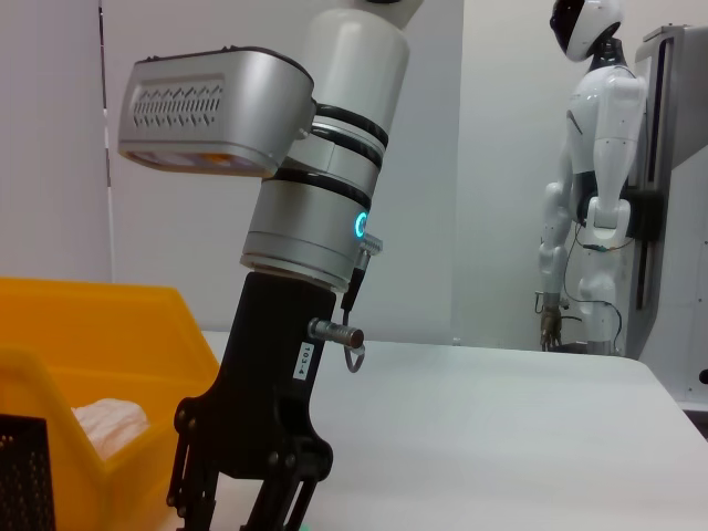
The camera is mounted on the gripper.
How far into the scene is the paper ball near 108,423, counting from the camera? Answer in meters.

0.401 m

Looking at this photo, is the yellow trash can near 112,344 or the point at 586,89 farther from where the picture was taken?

The point at 586,89

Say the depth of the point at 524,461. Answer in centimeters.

46.9 cm

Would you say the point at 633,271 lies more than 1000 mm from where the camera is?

Yes

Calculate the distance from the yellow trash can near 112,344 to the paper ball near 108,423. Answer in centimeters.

6.8 cm

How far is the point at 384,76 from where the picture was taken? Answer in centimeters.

32.8 cm

